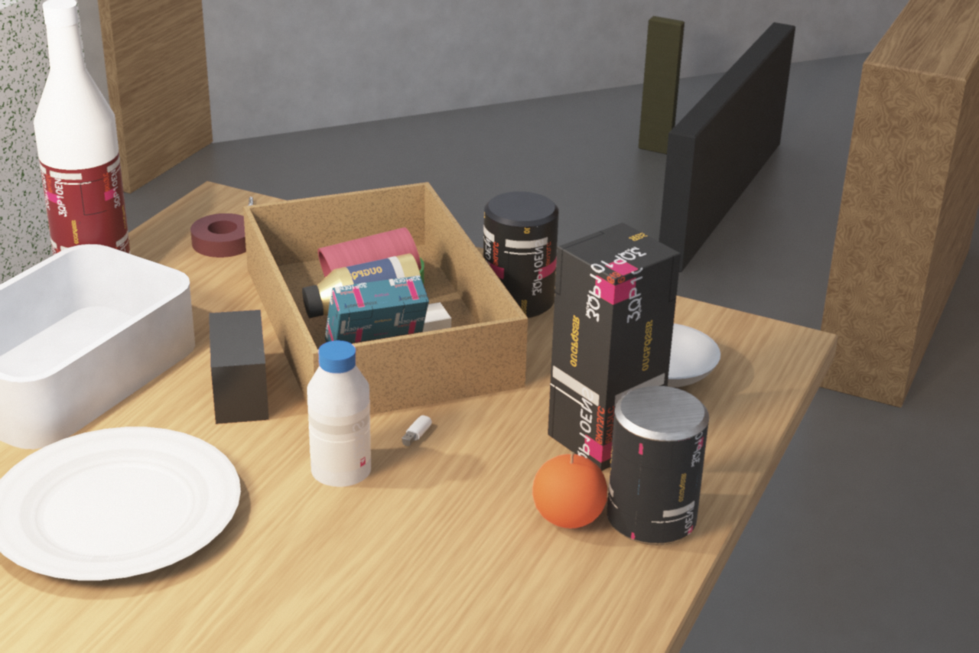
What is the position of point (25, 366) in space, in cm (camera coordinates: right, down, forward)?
(-43.6, 3.8, 140.1)

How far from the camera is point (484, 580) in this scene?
1160mm

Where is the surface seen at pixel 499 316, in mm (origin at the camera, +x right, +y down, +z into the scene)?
(10, -10, 1417)

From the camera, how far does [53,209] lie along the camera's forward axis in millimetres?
1462

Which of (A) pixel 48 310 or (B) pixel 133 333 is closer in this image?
(B) pixel 133 333

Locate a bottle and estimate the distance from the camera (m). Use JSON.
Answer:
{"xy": [339, 417], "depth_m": 1.222}

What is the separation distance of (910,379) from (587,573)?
2.10 meters

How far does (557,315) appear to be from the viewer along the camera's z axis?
1.26 metres

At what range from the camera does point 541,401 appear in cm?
137.7

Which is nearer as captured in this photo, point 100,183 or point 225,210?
point 100,183

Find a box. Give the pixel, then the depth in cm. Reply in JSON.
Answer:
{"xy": [376, 310], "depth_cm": 133.3}

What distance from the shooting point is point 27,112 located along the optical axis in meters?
1.70

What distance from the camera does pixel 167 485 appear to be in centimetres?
124.7

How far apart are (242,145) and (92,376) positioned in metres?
2.88

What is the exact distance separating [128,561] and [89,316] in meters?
0.40

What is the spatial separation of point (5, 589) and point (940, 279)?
2.45 metres

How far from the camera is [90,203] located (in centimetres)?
145.3

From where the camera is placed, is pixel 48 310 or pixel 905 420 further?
pixel 905 420

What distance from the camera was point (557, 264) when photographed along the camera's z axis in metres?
1.24
